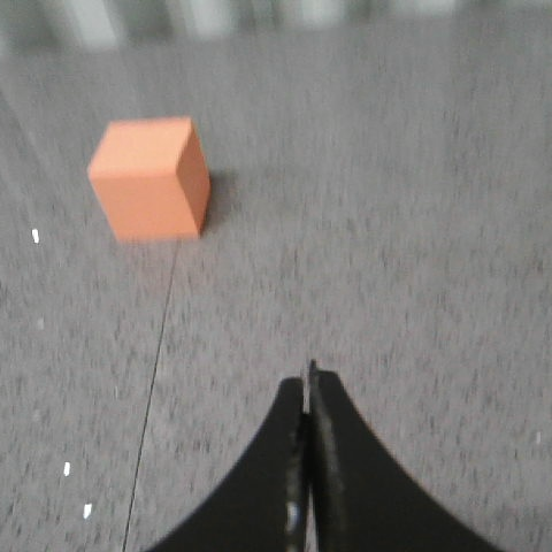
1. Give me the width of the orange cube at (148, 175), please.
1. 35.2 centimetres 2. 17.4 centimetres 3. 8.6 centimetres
3
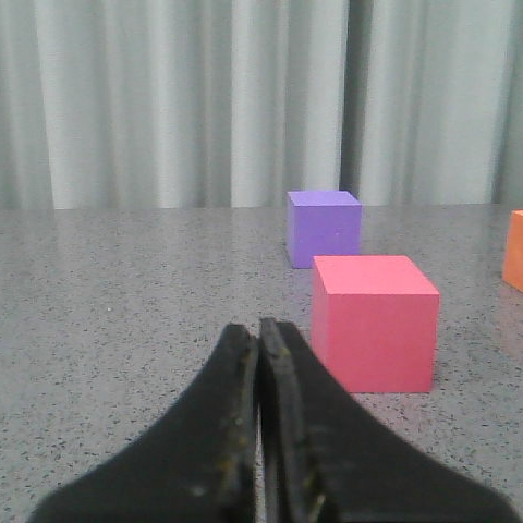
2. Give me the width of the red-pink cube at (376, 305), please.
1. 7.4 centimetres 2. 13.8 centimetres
1
